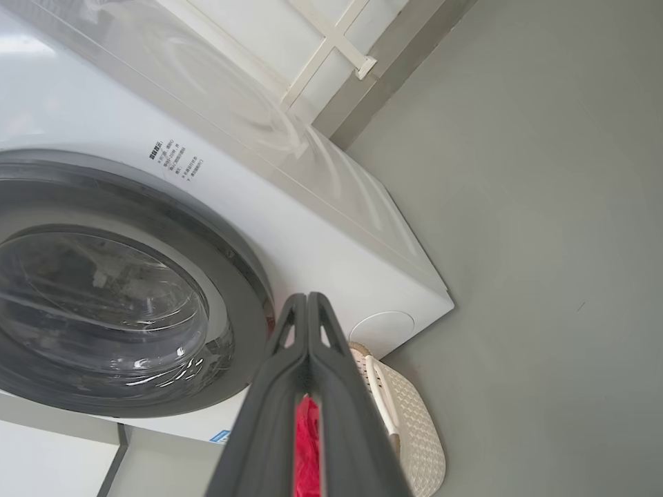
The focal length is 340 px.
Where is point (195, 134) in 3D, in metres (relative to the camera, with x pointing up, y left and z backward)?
(0.113, 0.136, -0.333)

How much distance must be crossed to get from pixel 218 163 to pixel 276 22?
1047mm

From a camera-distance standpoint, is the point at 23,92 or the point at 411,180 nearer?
the point at 23,92

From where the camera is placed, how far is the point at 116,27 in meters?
0.379

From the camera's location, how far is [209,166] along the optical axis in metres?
0.351

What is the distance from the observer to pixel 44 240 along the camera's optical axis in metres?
0.382

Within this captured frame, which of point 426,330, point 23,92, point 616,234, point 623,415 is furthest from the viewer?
point 426,330

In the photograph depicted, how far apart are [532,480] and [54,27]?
0.687 metres

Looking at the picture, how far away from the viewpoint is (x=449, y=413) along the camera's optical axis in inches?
20.22

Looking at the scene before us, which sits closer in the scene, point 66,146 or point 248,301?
point 66,146

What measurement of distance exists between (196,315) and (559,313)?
1.694 feet

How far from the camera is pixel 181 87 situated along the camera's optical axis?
390 millimetres

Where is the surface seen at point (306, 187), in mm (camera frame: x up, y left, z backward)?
(81, 34, -454)

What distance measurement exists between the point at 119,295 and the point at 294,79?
104.9 cm

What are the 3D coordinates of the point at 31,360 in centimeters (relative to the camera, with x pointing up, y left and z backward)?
(-17.5, 47.2, -46.6)

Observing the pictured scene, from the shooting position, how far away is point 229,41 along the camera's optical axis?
3.819 ft

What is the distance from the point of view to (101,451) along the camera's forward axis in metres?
1.577

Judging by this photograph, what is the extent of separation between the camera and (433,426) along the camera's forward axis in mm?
494

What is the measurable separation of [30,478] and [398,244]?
2192 millimetres

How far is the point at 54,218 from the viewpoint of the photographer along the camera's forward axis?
333 millimetres

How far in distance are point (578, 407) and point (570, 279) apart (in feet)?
0.557

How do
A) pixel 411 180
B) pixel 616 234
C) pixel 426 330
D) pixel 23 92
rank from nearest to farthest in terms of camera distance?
pixel 23 92, pixel 616 234, pixel 426 330, pixel 411 180

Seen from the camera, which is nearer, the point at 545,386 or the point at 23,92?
the point at 23,92
